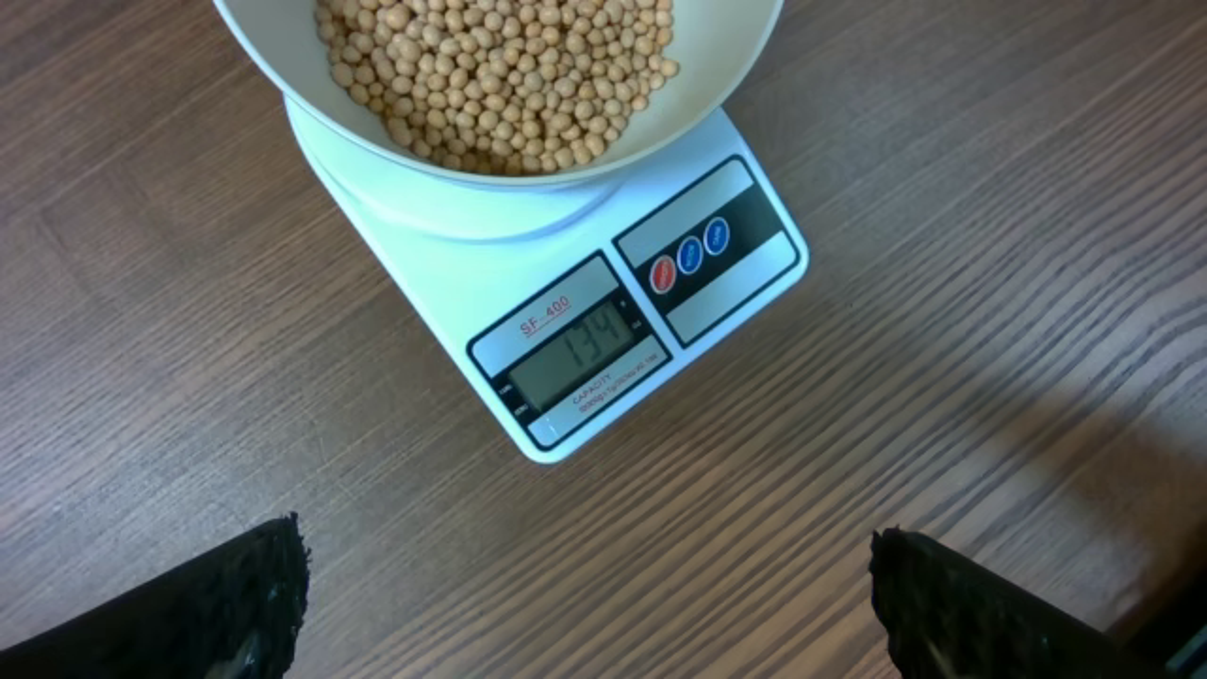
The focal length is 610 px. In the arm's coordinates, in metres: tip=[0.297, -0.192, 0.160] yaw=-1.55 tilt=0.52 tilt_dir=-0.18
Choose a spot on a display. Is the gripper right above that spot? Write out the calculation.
Display: at (593, 340)
Going straight down, the gripper lands at: (558, 441)
Error right in the image ≈ 0.014 m
Error up in the image ≈ 0.042 m
Image right, in the arm's axes = (cos(yaw), sin(yaw)) = (cos(-1.55), sin(-1.55)) = (0.021, -1.000)
Image up, in the arm's axes = (-sin(yaw), cos(yaw)) = (1.000, 0.021)
Move = error right × image right + error up × image up = 0.014 × (0.021, -1.000) + 0.042 × (1.000, 0.021) = (0.042, -0.013) m
New position = tip + move = (0.297, -0.192) + (0.042, -0.013) = (0.339, -0.205) m
Length of the move = √(0.042² + (-0.013)²) = 0.044 m
Lined up (within 0.02 m)? 0.044 ≥ 0.02, so no
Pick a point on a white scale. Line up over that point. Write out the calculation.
White scale: at (572, 308)
Going straight down, the gripper lands at: (558, 441)
Error right in the image ≈ 0.005 m
Error up in the image ≈ 0.055 m
Image right, in the arm's axes = (cos(yaw), sin(yaw)) = (cos(-1.55), sin(-1.55)) = (0.021, -1.000)
Image up, in the arm's axes = (-sin(yaw), cos(yaw)) = (1.000, 0.021)
Move = error right × image right + error up × image up = 0.005 × (0.021, -1.000) + 0.055 × (1.000, 0.021) = (0.055, -0.004) m
New position = tip + move = (0.297, -0.192) + (0.055, -0.004) = (0.352, -0.196) m
Length of the move = √(0.055² + (-0.004)²) = 0.055 m
Already lined up (within 0.02 m)? 0.055 ≥ 0.02, so no
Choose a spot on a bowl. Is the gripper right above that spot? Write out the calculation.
Bowl: at (723, 27)
Going straight down, the gripper lands at: (558, 441)
Error right in the image ≈ 0.053 m
Error up in the image ≈ 0.148 m
Image right, in the arm's axes = (cos(yaw), sin(yaw)) = (cos(-1.55), sin(-1.55)) = (0.021, -1.000)
Image up, in the arm's axes = (-sin(yaw), cos(yaw)) = (1.000, 0.021)
Move = error right × image right + error up × image up = 0.053 × (0.021, -1.000) + 0.148 × (1.000, 0.021) = (0.149, -0.050) m
New position = tip + move = (0.297, -0.192) + (0.149, -0.050) = (0.446, -0.242) m
Length of the move = √(0.149² + (-0.050)²) = 0.157 m
Lined up (within 0.02 m)? 0.157 ≥ 0.02, so no
